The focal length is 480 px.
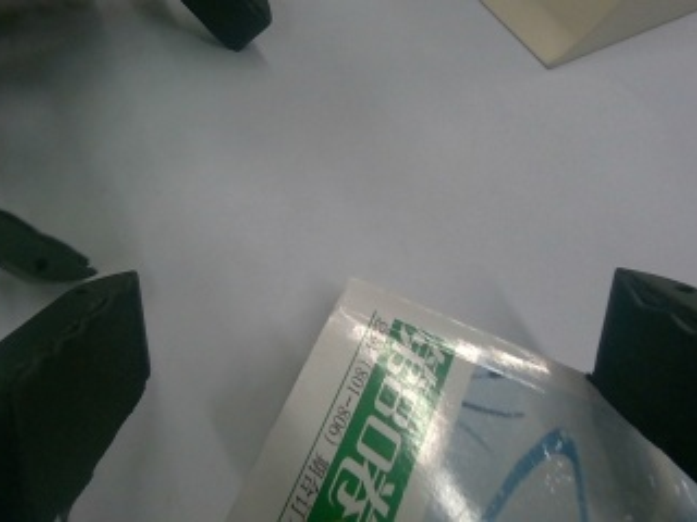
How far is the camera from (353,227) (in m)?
0.13

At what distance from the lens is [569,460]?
8.2cm

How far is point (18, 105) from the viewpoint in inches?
6.04

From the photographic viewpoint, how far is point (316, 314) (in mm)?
120

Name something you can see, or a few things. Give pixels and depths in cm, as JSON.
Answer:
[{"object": "flat magazine", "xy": [423, 433], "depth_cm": 9.1}]

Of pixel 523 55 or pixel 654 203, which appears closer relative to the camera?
pixel 654 203

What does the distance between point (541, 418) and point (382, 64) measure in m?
0.12

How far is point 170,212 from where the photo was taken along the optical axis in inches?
5.27

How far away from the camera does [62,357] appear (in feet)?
0.20

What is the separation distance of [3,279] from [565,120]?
0.559 feet

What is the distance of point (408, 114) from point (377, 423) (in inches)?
3.86

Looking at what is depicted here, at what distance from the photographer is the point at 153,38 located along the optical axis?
16.7cm

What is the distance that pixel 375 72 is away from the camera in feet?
0.52

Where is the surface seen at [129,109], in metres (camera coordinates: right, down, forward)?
(-0.072, -0.050, 0.152)

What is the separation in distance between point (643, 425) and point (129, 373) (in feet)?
0.28

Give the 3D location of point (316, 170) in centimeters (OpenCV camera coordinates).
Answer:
(-1.0, -2.7, 14.0)

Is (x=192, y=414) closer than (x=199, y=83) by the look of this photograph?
Yes

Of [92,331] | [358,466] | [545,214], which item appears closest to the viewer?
[92,331]
